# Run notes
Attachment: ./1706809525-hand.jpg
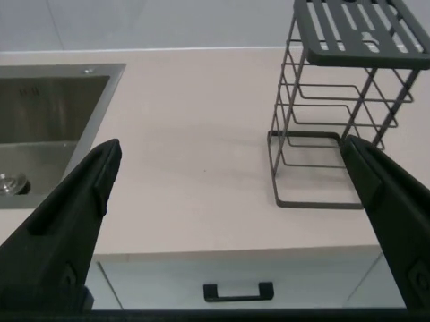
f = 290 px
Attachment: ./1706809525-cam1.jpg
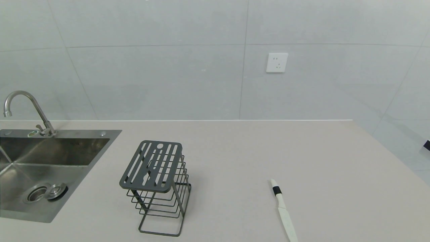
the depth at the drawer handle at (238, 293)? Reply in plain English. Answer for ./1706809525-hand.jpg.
Roughly 432 mm.
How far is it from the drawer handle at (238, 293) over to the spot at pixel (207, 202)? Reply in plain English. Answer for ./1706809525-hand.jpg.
Around 157 mm.
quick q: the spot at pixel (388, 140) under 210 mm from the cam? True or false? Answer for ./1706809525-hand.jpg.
False
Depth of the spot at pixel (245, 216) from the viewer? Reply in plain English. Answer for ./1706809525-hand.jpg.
366 mm, roughly.
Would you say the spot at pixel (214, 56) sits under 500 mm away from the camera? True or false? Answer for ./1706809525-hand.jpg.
False
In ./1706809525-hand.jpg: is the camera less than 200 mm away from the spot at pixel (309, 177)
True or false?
False
